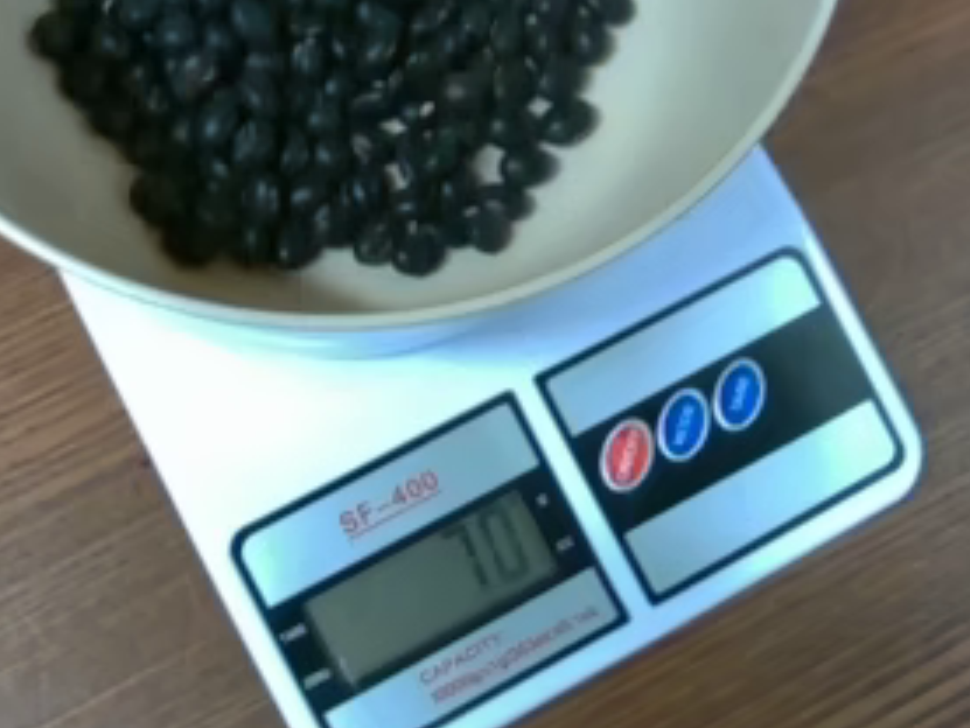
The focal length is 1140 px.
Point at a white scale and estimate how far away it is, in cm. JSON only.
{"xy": [492, 502], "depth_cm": 24.2}
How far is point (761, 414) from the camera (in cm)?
25.1
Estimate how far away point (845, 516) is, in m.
0.251
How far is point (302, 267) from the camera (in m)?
0.227
